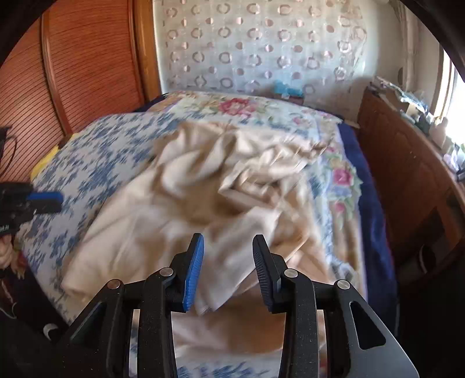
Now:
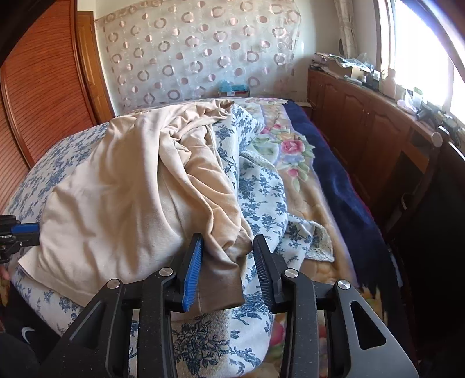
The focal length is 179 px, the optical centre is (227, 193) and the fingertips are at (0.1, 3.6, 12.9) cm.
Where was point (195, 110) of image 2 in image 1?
[289, 147]
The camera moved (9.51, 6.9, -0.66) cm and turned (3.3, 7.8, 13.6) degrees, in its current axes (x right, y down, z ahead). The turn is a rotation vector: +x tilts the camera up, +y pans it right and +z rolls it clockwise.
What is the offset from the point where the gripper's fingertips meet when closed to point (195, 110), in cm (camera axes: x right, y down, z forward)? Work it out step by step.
Same point in image 1: (289, 147)
Lens distortion: too large to triangulate
Estimated depth ≈ 26.0 cm
Right of the camera ≈ -5.1 cm
Down from the camera ≈ -13.0 cm
From the fingertips = (right, down, depth) - fingertips = (-5.1, -13.0, 26.0) - (0.1, 3.6, 12.9) = (-5.2, -16.6, 13.1) cm
If I closed now, would that point be between the fingertips? no
